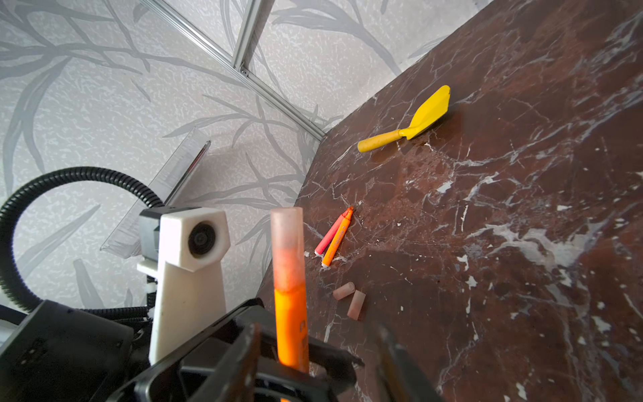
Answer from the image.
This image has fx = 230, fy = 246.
(1) Which side of the yellow toy shovel, left or right from the camera's view, is farther from the translucent pinkish pen cap near <287, 243> for a hand to reach in?
A) left
B) right
Solution: B) right
(2) From the camera's view, which side of the translucent pinkish pen cap near <287, 243> should you push, left or right, to slide it toward the yellow toy shovel?
A) left
B) right
Solution: A) left
(3) If the items were listed from top to bottom as they appear in the image, would the yellow toy shovel come after the translucent pinkish pen cap near <287, 243>?
A) yes
B) no
Solution: B) no
(4) After mirroring the image top-to-bottom, which would appear higher, the translucent pinkish pen cap near <287, 243> or the yellow toy shovel?
A) the translucent pinkish pen cap
B) the yellow toy shovel
Solution: A) the translucent pinkish pen cap
